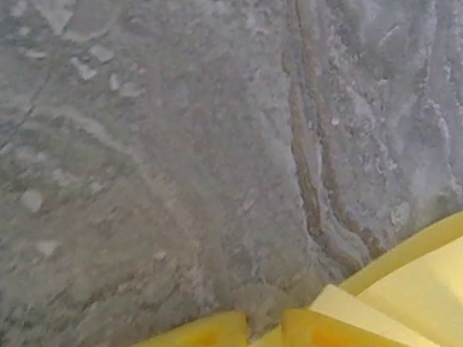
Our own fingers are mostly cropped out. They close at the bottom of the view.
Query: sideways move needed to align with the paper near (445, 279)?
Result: Right: 1.8 in
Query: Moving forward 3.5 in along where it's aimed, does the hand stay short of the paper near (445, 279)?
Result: No
